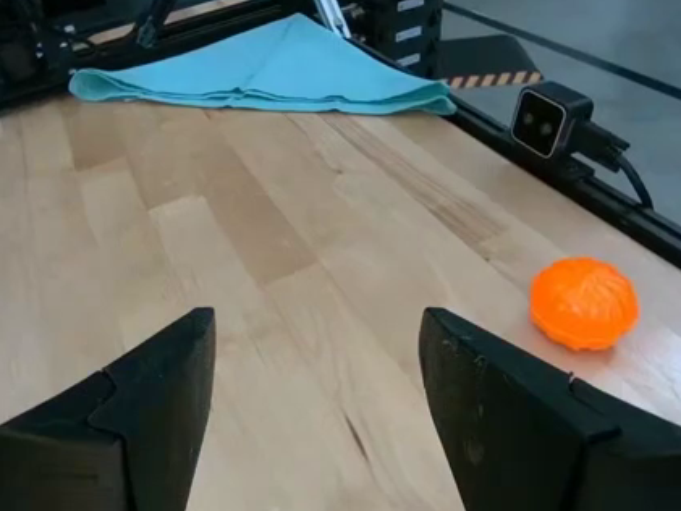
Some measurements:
Relative to the hand, does the orange fruit at 583,293 fall on the left or right?

right

How far forward is the orange fruit at 583,293, measured from the fingertips along where the gripper points in centimetres? Number only.

15.2

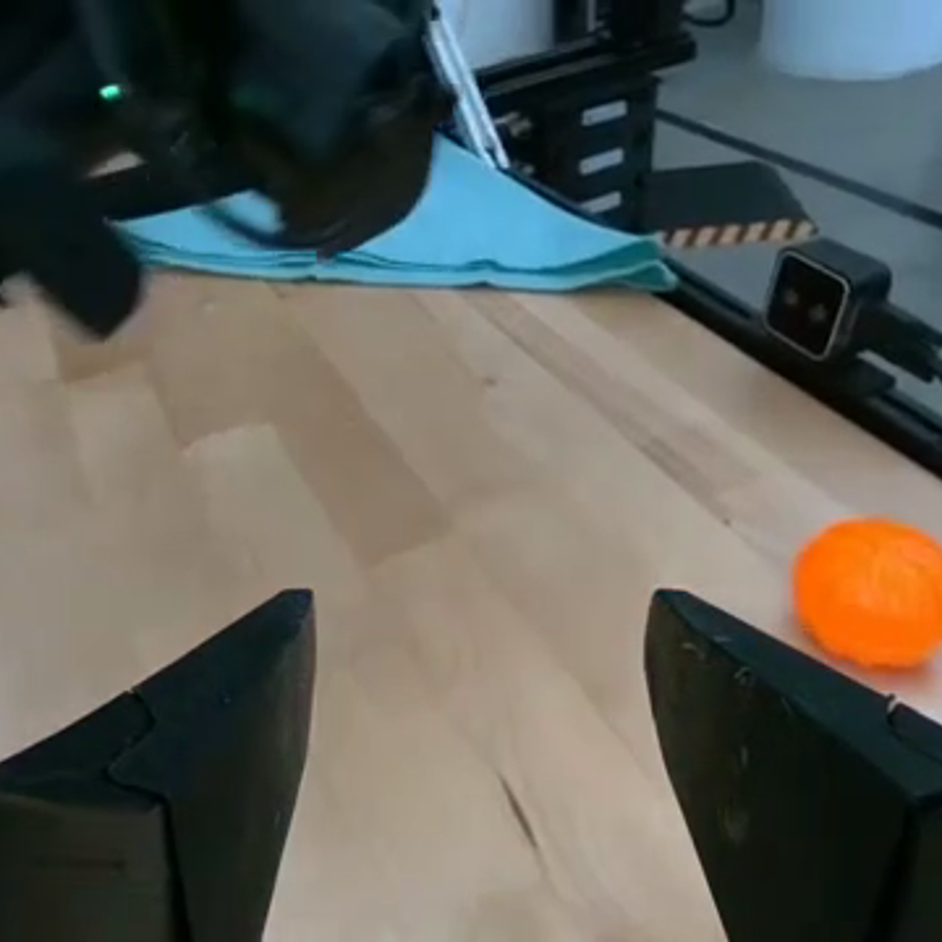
Relative to the hand, does the orange fruit at 880,587 fall on the left or right?

right

How far forward is the orange fruit at 880,587, measured from the fingertips along where the gripper points in centimetres? Number only.

15.2

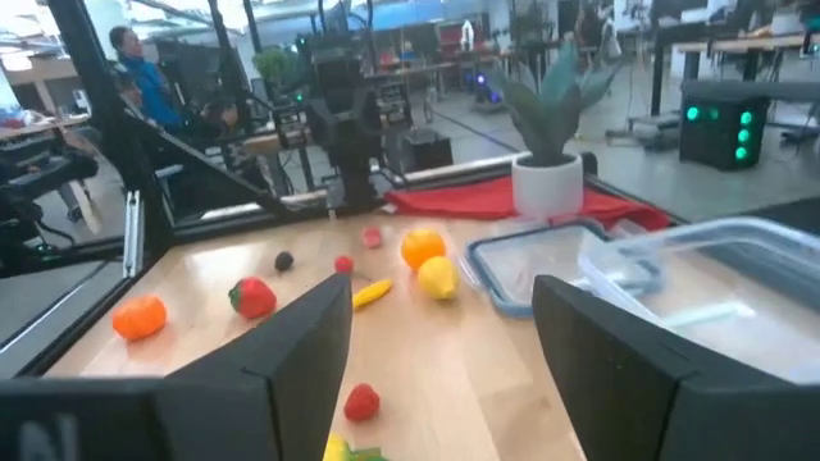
How far forward is the yellow lemon at 437,270, measured from the fingertips along where the gripper points in centimetres? Number only.

29.5

